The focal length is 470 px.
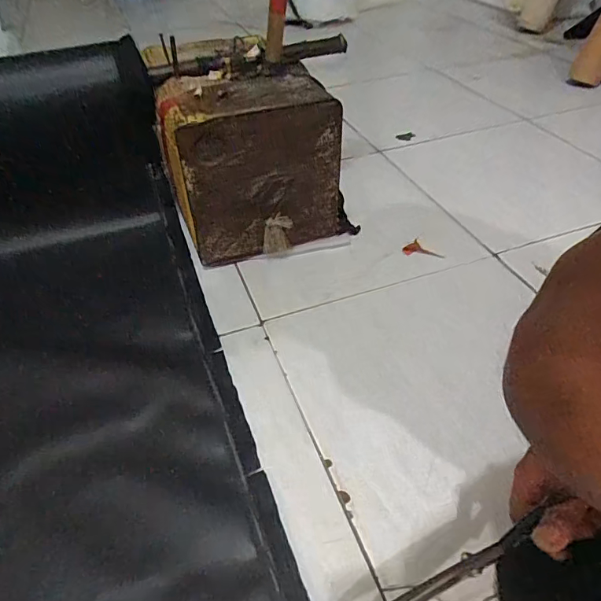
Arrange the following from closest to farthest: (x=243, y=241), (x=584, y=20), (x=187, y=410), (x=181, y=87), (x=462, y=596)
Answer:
(x=462, y=596), (x=187, y=410), (x=181, y=87), (x=243, y=241), (x=584, y=20)

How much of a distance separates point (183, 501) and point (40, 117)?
0.563 m

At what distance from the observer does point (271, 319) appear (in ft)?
2.167

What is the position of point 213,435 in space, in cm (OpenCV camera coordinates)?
(-9.9, 15.4, 53.3)

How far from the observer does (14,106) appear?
648 mm

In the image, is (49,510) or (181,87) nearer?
(49,510)

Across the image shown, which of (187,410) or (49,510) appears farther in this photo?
(187,410)

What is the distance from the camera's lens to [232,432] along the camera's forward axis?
0.538 m

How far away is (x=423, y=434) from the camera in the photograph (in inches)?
20.76

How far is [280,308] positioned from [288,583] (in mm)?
356

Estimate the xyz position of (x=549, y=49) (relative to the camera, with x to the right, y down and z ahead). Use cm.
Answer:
(92.8, -93.7, 174.2)

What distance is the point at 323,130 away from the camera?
2.176ft

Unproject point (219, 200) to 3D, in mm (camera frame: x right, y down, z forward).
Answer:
(-116, -145, 675)

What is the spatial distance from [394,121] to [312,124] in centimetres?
92.3

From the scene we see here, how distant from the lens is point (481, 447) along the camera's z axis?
1.657 feet

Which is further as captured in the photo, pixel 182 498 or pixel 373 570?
pixel 182 498

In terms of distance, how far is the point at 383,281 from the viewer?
72.1cm

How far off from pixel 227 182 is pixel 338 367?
302 mm

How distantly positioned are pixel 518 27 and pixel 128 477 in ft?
6.213

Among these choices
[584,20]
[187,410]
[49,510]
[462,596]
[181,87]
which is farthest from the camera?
[584,20]

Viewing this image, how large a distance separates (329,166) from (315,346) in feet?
0.922

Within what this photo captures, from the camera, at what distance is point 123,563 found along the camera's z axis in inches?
17.23

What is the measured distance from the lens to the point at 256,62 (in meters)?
0.687
